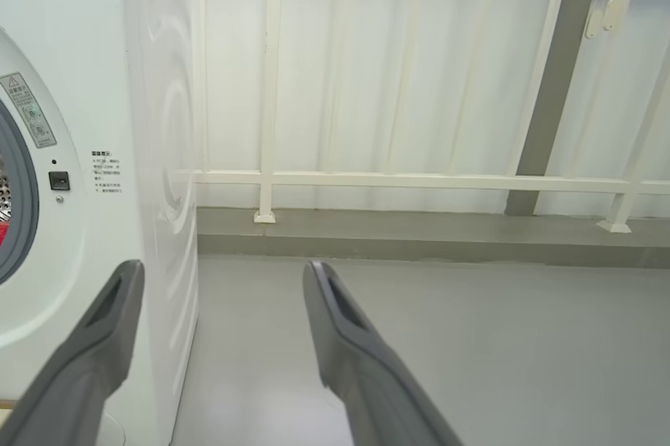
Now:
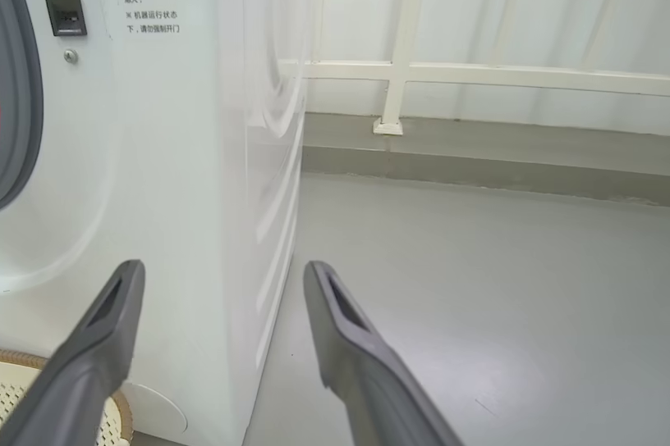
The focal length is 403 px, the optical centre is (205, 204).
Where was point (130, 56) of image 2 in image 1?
[95, 202]
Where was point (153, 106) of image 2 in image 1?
[106, 225]
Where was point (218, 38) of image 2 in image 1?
[139, 195]
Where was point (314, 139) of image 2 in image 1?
[207, 229]
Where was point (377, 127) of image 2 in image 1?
[256, 217]
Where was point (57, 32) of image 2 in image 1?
[53, 188]
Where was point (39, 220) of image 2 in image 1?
[22, 294]
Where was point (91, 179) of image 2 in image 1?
[63, 264]
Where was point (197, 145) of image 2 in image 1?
[129, 243]
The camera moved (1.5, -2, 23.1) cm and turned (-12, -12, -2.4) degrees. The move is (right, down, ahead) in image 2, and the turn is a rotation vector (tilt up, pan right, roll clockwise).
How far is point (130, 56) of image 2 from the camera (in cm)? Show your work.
Match in image 1: (95, 202)
Lens distortion: small
With the camera's turn undone = (95, 202) rotated by (12, 12, 2.4) degrees = (183, 115)
Disparity in y = 115 - 56 = 59 px
Pixels from centre = 115 - 204 = -89 px
Depth = (focal length * move down - pixels from centre * move ahead) / disparity = (403 * (-2) - (-89) * 23.1) / 59 = (-806 - (-2055.9)) / 59 = 1249.9 / 59 = 21.2 cm
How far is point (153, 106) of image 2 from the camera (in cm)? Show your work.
Match in image 1: (106, 225)
Lens distortion: small
With the camera's turn undone = (106, 225) rotated by (12, 12, 2.4) degrees = (193, 138)
Disparity in x = 193 - 153 = 40 px
Pixels from centre = 193 - 205 = -12 px
Depth = (focal length * move right - pixels from centre * move ahead) / disparity = (403 * 1.5 - (-12) * 23.1) / 40 = (604.5 - (-277.2)) / 40 = 881.7 / 40 = 22.0 cm
